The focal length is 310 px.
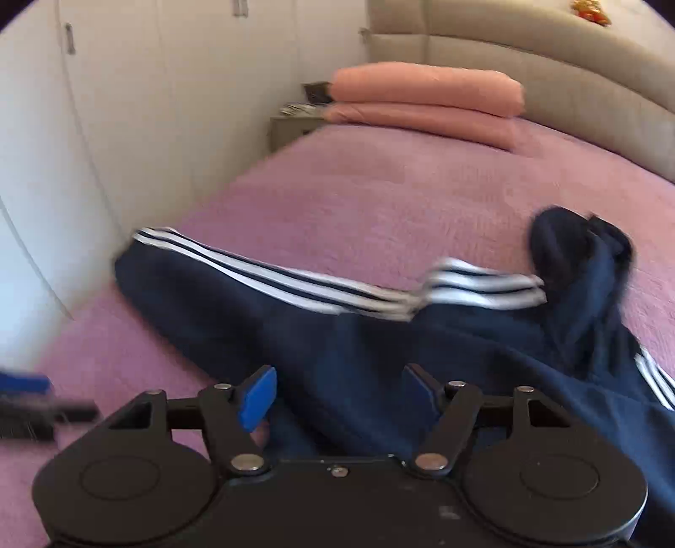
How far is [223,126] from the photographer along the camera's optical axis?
116.0 centimetres

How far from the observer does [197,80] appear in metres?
0.934

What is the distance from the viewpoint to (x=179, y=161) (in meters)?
1.028

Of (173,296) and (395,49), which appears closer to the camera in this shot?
(173,296)

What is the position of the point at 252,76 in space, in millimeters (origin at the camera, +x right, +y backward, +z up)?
(-437, -1177, 1016)

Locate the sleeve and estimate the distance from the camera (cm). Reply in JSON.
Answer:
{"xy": [236, 287], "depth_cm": 34.1}

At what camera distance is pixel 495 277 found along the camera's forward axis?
29.0cm

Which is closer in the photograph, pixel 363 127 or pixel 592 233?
pixel 592 233

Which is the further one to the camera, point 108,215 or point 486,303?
point 108,215

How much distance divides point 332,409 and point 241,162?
1.400 metres

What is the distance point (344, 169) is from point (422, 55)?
95.0 centimetres

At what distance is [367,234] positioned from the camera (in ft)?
1.392

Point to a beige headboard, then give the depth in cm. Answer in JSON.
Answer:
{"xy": [548, 63], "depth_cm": 80.5}

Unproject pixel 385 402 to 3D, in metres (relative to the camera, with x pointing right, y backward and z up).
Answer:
(0.033, -0.243, -0.092)

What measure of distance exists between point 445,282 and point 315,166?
43.9cm

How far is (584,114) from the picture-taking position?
839 mm

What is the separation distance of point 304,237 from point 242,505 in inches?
15.66

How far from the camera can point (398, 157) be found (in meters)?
0.642

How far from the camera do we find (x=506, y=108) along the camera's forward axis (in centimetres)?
66.8
